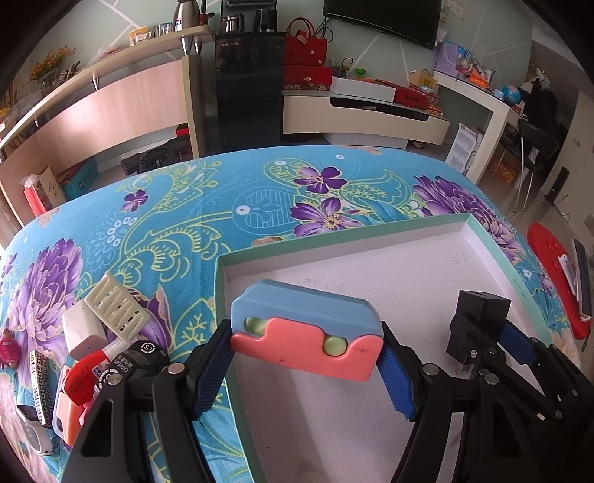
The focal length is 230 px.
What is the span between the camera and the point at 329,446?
0.111 metres

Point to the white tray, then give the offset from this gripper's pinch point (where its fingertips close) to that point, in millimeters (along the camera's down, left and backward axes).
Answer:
(373, 242), offset (-53, -68, -77)

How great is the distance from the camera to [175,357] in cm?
14.3

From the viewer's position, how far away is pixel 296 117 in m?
1.061

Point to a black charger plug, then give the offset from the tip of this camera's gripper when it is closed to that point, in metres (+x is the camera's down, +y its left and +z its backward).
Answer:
[483, 307], offset (-0.005, -0.120, 0.017)

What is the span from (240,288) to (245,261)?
0.92 inches

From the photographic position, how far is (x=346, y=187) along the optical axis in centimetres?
27.4

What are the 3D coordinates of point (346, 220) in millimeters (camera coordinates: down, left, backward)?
(-44, -48, -240)

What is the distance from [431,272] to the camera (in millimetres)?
202

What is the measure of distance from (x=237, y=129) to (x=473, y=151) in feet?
5.183

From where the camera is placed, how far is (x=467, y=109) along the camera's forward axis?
1422 mm

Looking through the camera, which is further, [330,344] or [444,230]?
[444,230]

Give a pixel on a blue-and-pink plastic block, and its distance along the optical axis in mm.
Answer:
(306, 331), 91 mm

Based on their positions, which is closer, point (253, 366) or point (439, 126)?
point (253, 366)

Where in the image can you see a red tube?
(84,379)

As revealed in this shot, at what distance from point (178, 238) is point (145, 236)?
0.044 metres

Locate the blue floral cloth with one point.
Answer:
(208,208)

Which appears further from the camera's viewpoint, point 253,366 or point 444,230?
point 444,230

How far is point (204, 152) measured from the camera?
0.996 meters

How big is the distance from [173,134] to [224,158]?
4.086 feet

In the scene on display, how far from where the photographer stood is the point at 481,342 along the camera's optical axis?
0.100 metres

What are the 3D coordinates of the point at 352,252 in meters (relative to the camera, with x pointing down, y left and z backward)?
(-0.009, -0.048, -0.208)

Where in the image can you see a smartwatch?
(32, 433)
